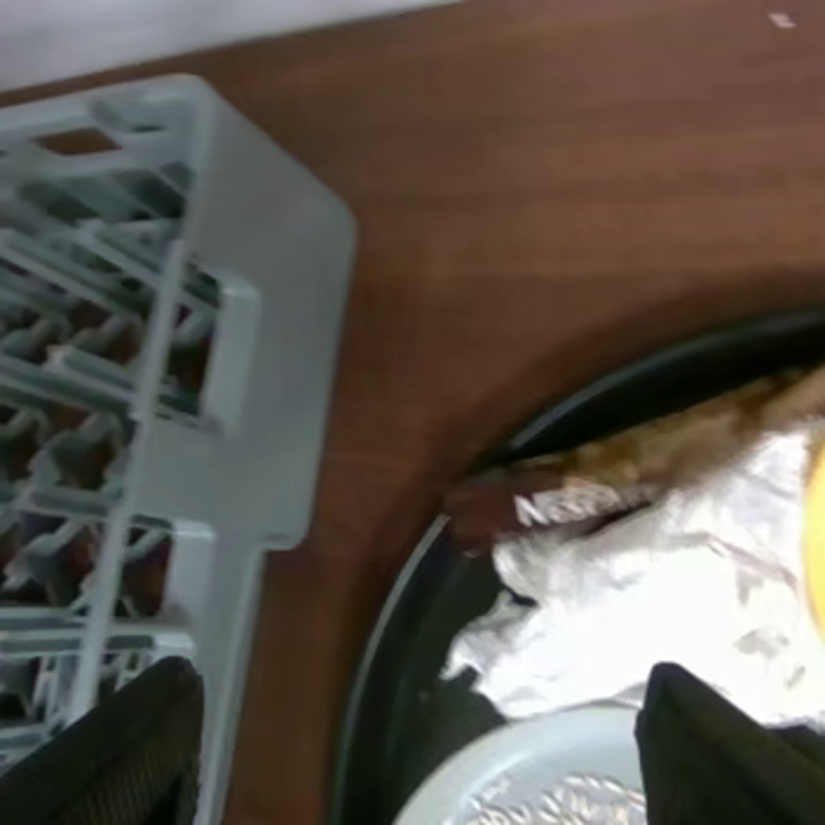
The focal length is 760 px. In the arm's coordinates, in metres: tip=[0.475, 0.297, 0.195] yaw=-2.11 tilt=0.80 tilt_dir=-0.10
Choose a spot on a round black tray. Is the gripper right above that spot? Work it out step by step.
Round black tray: at (413, 716)
Where the gripper would land: (624, 660)
Error right in the image ~ -0.087 m
Error up in the image ~ -0.023 m
Image right, in the arm's axes = (cos(yaw), sin(yaw)) = (cos(-2.11), sin(-2.11)) = (-0.513, -0.858)
Image up, in the arm's axes = (-sin(yaw), cos(yaw)) = (0.858, -0.513)
Move = error right * image right + error up * image up = -0.087 * (-0.513, -0.858) + (-0.023) * (0.858, -0.513) = (0.025, 0.086) m
Goal = tip + move = (0.475, 0.297) + (0.025, 0.086) = (0.500, 0.383) m
Length of the move = sqrt(0.025**2 + 0.086**2) = 0.090 m
Lined up (within 0.02 m)? 0.090 >= 0.02, so no
